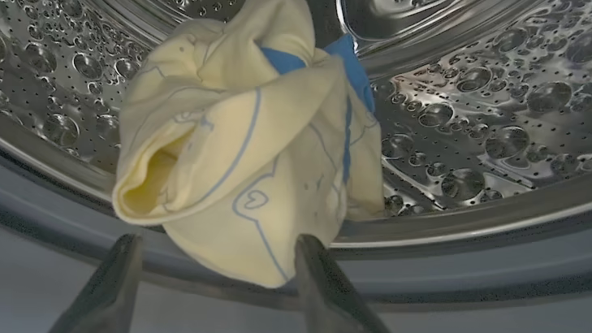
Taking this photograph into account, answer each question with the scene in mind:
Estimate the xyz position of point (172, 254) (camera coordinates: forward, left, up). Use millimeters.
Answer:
(162, 52, -38)

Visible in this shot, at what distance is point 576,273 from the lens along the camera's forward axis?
14.3 centimetres

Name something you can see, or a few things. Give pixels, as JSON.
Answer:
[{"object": "clothes", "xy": [236, 140]}]

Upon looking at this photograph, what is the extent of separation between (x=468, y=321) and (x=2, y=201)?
0.587 feet

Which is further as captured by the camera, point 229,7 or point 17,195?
point 229,7

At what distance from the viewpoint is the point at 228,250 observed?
0.428 feet

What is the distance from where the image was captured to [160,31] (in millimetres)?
372

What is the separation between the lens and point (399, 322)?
0.158 meters

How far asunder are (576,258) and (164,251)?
148 millimetres

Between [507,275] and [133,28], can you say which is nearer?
[507,275]

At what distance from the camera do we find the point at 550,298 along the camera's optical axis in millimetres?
143

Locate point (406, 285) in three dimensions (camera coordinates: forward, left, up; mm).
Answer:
(161, -42, -46)

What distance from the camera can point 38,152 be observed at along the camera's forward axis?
0.158 metres

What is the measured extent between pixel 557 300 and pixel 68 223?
18.0 centimetres

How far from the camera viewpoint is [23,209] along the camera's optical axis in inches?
5.60

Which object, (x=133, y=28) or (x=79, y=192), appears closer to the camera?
(x=79, y=192)

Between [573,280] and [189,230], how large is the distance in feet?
0.411

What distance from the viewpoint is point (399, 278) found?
16.3 cm
